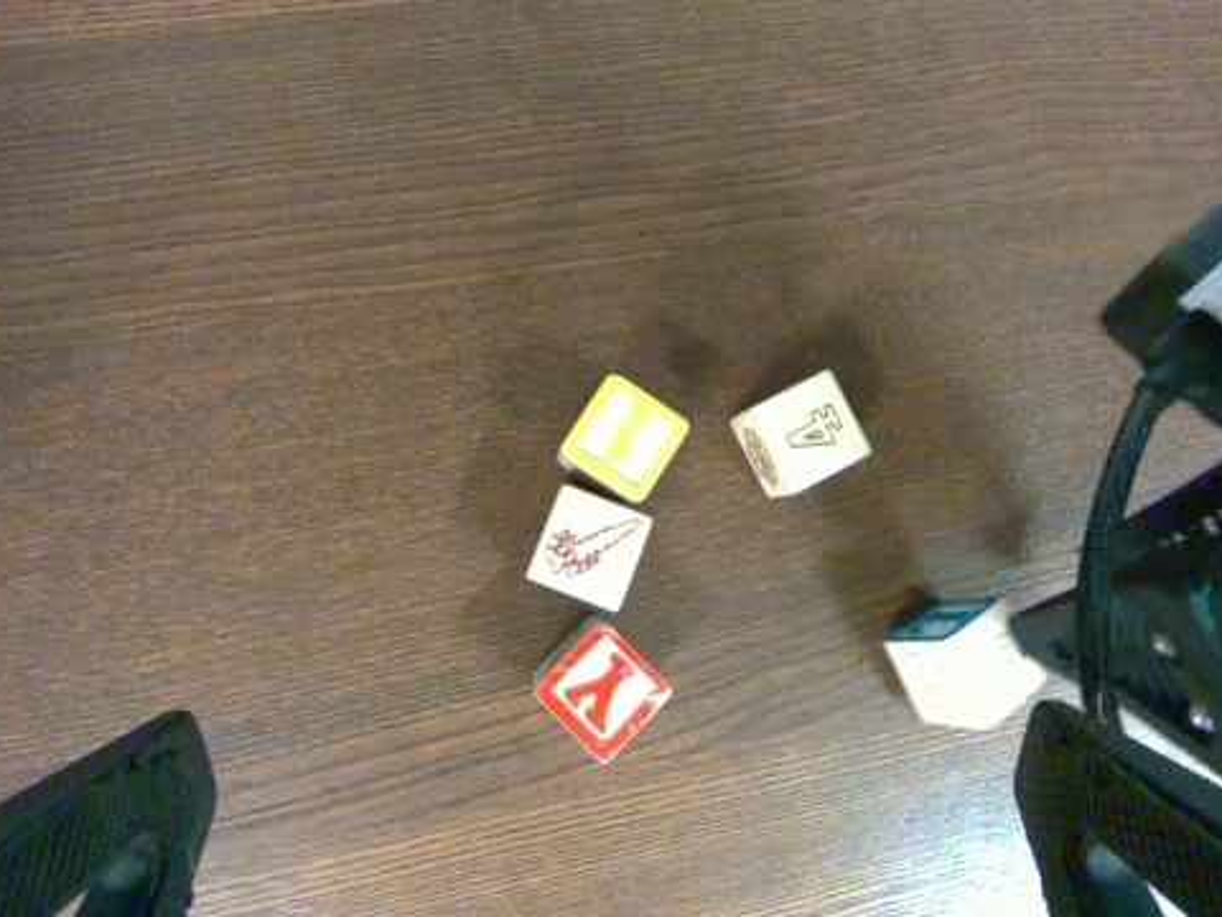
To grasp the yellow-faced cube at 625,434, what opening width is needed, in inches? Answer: 1.2 inches wide.
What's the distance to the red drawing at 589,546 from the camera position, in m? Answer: Looks like 0.249 metres.
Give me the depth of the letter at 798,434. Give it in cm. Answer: Looks like 26.0 centimetres.
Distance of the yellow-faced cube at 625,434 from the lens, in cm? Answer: It's about 25.2 centimetres away.
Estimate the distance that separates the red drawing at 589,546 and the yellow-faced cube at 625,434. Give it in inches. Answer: About 1.4 inches apart.
